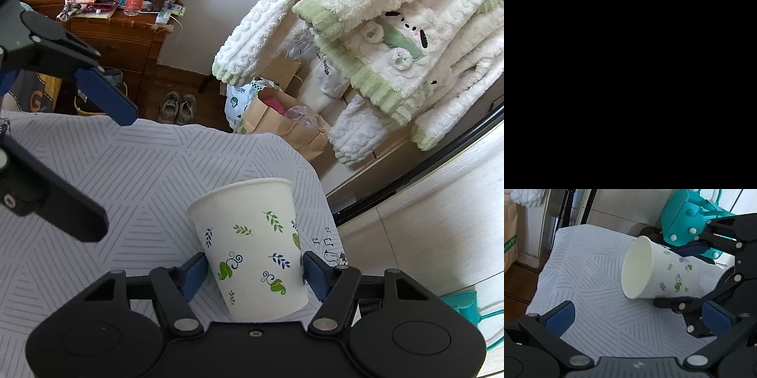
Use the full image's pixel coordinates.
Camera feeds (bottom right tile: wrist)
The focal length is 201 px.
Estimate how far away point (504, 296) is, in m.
0.758
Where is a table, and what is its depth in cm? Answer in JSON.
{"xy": [592, 278], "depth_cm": 22.5}
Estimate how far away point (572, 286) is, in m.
0.201
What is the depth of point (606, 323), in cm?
18.3
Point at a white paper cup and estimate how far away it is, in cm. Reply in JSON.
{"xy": [656, 273], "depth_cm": 20.1}
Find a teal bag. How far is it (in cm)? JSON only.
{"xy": [688, 224], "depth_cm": 71.4}
